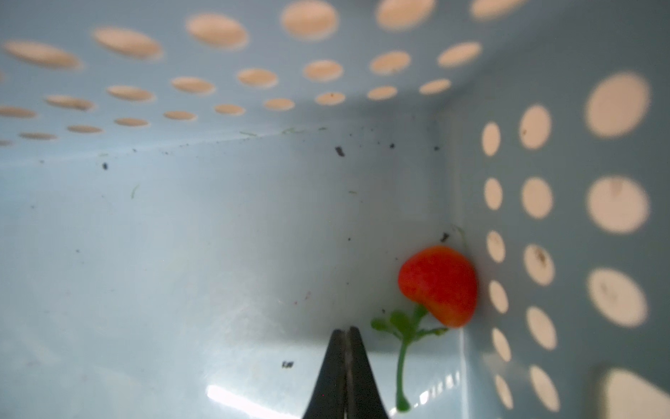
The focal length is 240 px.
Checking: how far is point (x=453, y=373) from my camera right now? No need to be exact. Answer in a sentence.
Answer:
Point (x=453, y=373) appears at a camera distance of 4 inches.
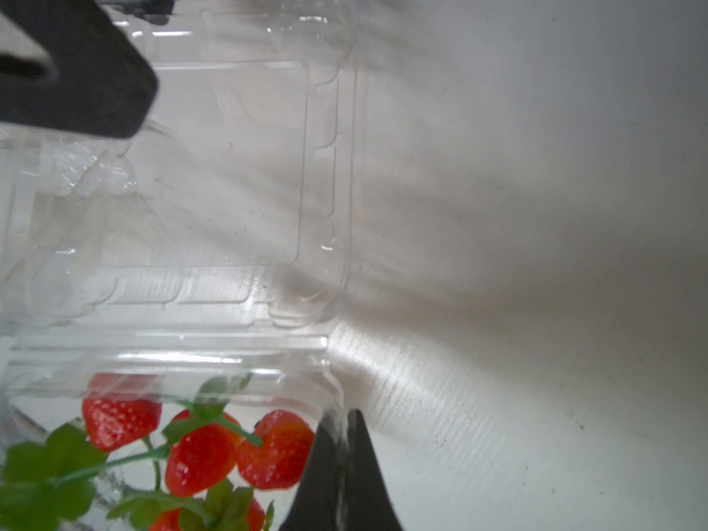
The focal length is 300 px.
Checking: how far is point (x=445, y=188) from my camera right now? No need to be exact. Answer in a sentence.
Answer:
Point (x=445, y=188) appears at a camera distance of 6 inches.
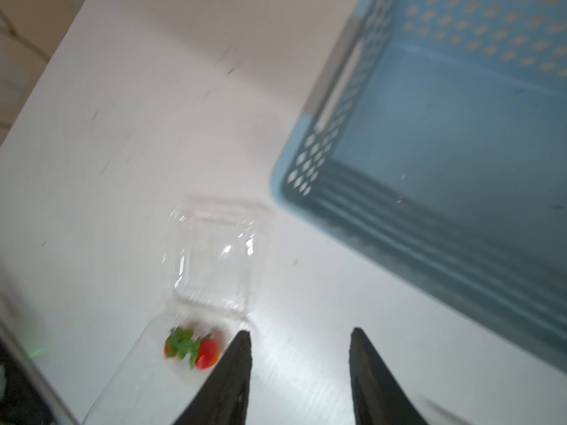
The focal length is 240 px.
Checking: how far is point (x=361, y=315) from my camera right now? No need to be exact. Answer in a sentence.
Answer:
Point (x=361, y=315) appears at a camera distance of 9 inches.
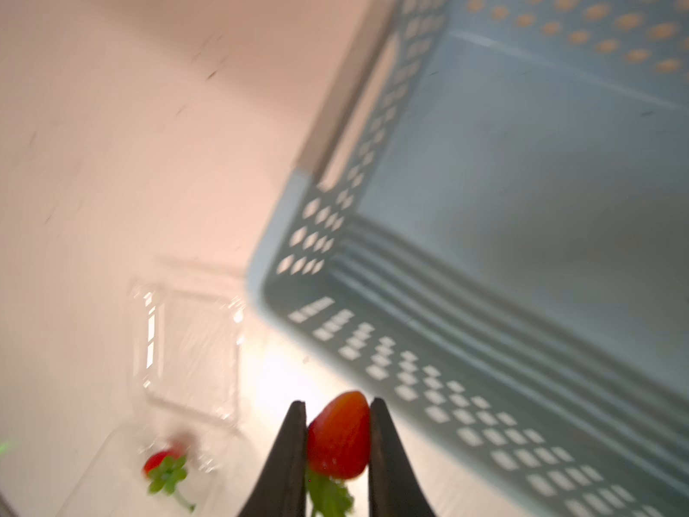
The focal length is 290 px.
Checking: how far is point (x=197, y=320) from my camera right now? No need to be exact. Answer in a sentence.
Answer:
Point (x=197, y=320) appears at a camera distance of 9 inches.
